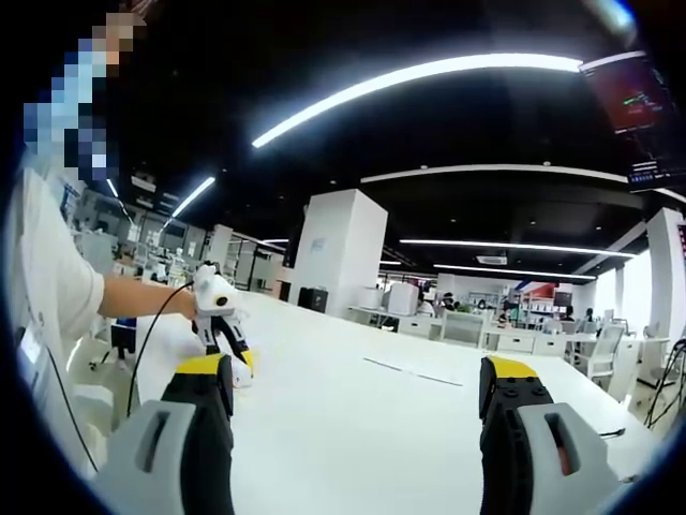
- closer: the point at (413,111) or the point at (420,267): The point at (413,111).
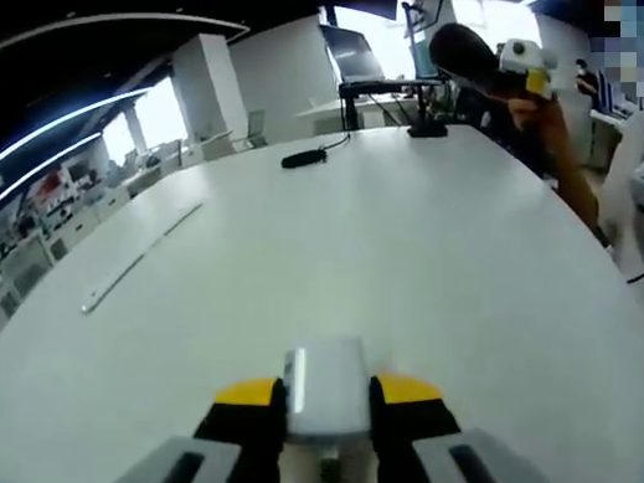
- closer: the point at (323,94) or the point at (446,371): The point at (446,371).
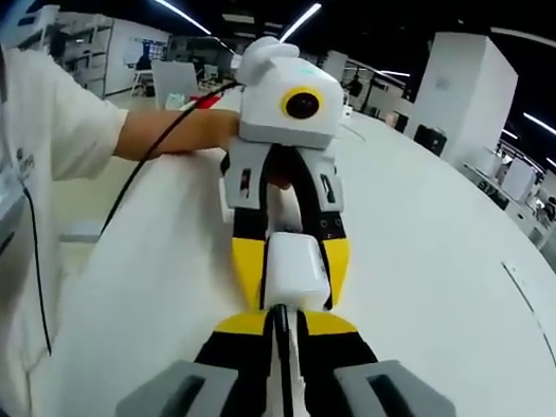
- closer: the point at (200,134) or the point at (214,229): The point at (214,229).
